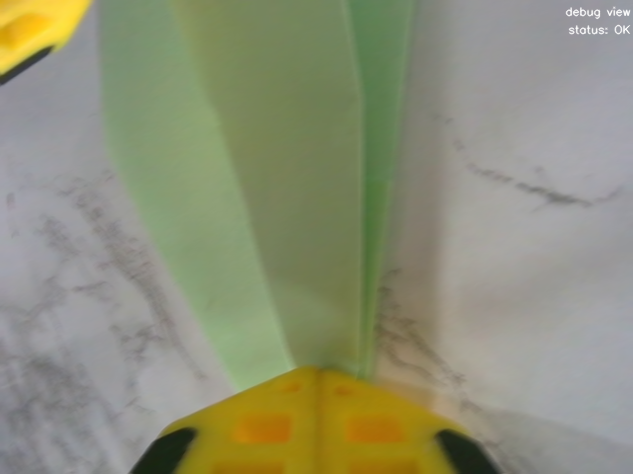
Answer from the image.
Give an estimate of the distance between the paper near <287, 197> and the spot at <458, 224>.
roughly 39 mm
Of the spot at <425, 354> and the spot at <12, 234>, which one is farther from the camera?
the spot at <12, 234>
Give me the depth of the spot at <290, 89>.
roughly 84 mm
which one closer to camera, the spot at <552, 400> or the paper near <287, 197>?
the spot at <552, 400>
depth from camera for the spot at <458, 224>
roughly 71 mm
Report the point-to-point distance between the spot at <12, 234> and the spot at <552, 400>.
roughly 230 mm
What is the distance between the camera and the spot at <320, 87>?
roughly 79 mm
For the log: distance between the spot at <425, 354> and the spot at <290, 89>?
roughly 62 mm
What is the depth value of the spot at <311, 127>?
roughly 83 mm
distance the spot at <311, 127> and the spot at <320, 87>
roughly 8 mm
